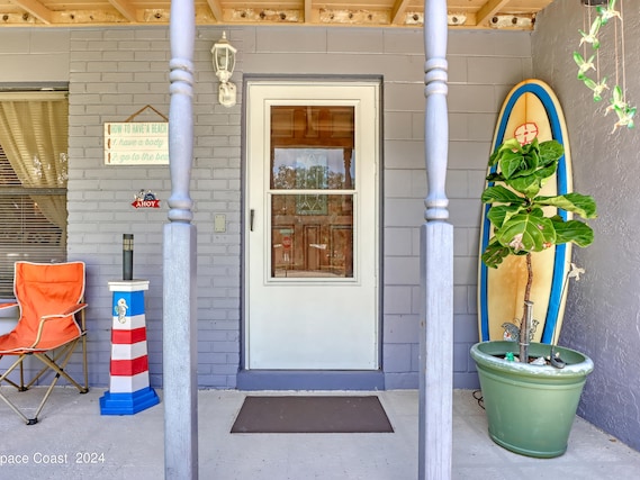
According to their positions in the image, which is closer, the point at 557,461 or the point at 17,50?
the point at 557,461

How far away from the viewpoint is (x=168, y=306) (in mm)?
1595

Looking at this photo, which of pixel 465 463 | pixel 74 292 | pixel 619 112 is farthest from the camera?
pixel 74 292

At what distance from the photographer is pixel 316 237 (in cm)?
311

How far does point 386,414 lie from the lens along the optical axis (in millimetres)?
2620

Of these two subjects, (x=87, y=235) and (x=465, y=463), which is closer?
(x=465, y=463)

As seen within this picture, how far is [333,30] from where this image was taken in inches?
119

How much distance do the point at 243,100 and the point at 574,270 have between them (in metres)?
2.45

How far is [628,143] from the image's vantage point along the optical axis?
229 centimetres

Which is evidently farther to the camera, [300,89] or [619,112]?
[300,89]

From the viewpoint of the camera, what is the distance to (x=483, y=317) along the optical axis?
295cm

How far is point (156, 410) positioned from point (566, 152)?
10.1 feet

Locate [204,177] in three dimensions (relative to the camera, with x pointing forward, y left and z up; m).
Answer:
(2.97, 0.85, 0.46)

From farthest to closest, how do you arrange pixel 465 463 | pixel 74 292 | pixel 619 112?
pixel 74 292
pixel 465 463
pixel 619 112

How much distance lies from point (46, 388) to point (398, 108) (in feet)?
11.0

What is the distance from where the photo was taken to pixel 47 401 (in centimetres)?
270

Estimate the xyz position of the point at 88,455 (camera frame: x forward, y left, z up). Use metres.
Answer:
(2.08, 1.21, -1.12)

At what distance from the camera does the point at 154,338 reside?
2.97 metres

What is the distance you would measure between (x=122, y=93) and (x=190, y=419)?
2.46 metres

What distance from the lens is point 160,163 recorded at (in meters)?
2.96

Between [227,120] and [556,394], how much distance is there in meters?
2.64

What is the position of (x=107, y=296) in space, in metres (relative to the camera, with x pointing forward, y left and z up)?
(2.97, 1.58, -0.42)

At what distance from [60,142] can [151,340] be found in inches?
66.3
